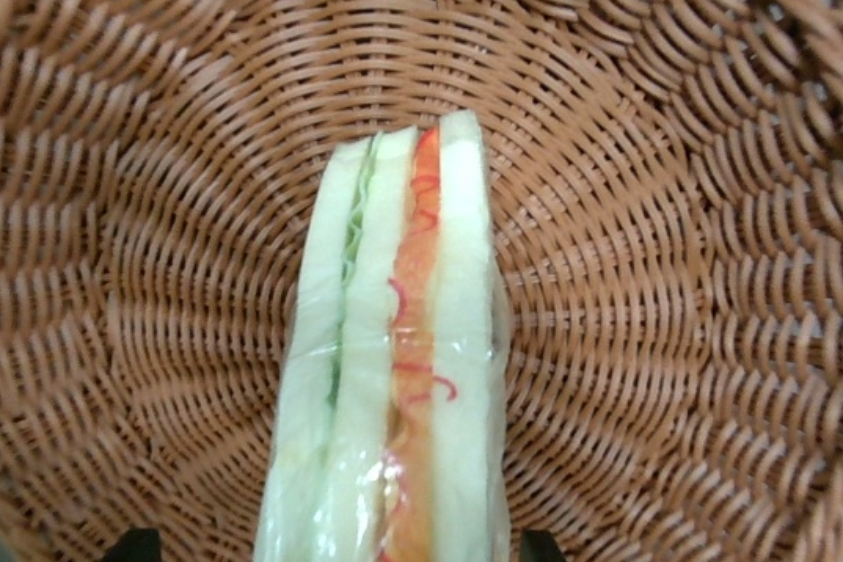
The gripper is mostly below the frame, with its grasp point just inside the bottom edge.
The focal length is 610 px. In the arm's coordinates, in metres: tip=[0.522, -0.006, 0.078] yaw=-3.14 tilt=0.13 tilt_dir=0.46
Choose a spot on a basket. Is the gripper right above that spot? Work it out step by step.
Basket: at (667, 272)
Where the gripper would land: (345, 539)
Offset right in the image ≈ 0.096 m
Offset up in the image ≈ 0.065 m
Image right, in the arm's axes = (cos(yaw), sin(yaw)) = (cos(-3.14), sin(-3.14)) = (-1.000, -0.002)
Image up, in the arm's axes = (-sin(yaw), cos(yaw)) = (0.002, -1.000)
Move = offset right · image right + offset up · image up = 0.096 · (-1.000, -0.002) + 0.065 · (0.002, -1.000) = (-0.096, -0.065) m
Goal = tip + move = (0.522, -0.006) + (-0.096, -0.065) = (0.426, -0.071) m
Length of the move = √((-0.096)² + (-0.065)²) = 0.116 m
Lined up (within 0.02 m)? 0.116 ≥ 0.02, so no
